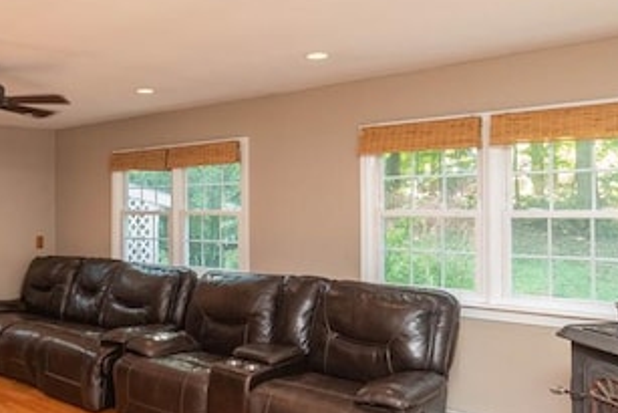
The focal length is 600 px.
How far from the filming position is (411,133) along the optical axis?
161 inches

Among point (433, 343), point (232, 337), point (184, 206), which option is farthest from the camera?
point (184, 206)

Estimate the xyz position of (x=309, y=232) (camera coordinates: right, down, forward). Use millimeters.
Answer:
(-18, 212, 4575)

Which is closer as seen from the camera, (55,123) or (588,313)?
(588,313)

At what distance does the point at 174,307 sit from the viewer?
4791 millimetres

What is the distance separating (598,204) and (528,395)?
118cm

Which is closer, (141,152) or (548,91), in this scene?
(548,91)

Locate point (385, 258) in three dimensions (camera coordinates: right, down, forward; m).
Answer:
(0.52, 0.38, 4.29)

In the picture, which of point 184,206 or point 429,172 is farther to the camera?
point 184,206

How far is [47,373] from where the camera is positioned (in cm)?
450

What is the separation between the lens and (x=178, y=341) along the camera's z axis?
4.17m

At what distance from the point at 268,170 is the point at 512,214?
6.08ft

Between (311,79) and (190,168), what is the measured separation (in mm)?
1584

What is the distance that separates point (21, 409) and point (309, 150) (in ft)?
9.58

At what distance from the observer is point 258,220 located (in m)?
4.85

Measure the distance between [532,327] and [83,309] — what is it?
3.77 m

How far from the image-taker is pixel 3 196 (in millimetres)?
6032

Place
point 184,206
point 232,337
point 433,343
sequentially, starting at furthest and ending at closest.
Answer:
point 184,206, point 232,337, point 433,343

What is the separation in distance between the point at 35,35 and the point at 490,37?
7.87 ft

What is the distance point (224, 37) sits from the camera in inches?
129

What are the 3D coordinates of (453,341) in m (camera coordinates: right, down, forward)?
(0.84, 0.81, 3.60)

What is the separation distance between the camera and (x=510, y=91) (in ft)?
12.6

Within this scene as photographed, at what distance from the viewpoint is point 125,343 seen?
4.18 meters
